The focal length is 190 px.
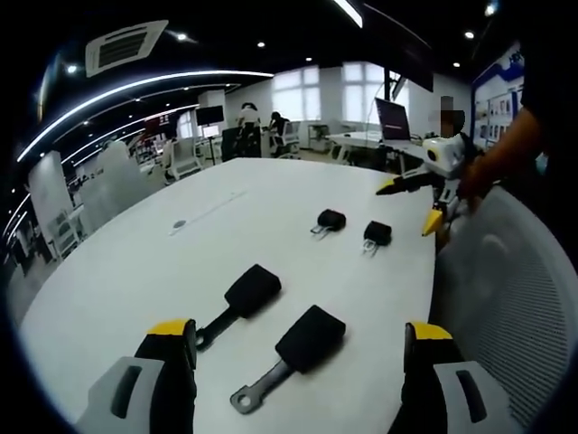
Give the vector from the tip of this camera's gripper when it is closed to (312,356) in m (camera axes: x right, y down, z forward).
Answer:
(0.011, 0.071, 0.051)

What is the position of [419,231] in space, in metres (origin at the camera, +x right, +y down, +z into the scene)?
(0.266, 0.002, 0.359)

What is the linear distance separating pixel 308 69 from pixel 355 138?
141.77 inches

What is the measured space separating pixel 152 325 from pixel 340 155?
2444 mm

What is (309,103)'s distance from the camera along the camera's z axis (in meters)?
4.18

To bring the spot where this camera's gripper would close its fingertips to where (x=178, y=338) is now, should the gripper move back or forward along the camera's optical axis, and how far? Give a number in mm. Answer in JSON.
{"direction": "back", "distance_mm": 47}

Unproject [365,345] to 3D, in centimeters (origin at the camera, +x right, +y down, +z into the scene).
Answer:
(8.0, 13.6, 18.8)

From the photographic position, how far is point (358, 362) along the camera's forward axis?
172mm

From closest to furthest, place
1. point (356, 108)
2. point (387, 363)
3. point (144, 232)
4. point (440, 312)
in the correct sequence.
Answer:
point (387, 363) < point (440, 312) < point (144, 232) < point (356, 108)

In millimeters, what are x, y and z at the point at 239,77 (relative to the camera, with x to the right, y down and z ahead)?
(-1762, -4655, 4216)

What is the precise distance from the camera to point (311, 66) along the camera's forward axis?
358.5 cm

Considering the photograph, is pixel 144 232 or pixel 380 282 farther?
pixel 144 232

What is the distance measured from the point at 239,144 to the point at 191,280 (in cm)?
292.4

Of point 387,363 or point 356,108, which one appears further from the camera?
point 356,108

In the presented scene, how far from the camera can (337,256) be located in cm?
32.3

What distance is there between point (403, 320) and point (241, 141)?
3.12m

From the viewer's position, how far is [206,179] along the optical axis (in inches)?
30.52

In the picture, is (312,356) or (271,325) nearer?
(312,356)

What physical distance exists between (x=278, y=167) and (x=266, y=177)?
13.3 cm

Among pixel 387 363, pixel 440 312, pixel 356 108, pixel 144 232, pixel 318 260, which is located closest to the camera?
pixel 387 363

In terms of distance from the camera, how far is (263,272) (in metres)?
0.26

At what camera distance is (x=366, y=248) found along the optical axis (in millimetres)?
333

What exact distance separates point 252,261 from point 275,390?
0.22 meters

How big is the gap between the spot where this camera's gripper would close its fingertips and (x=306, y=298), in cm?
14.5

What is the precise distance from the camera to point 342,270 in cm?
29.4

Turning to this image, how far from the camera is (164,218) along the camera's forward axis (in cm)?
49.5

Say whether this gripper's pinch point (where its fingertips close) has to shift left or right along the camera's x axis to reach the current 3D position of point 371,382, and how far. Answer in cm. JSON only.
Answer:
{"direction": "right", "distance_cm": 7.7}
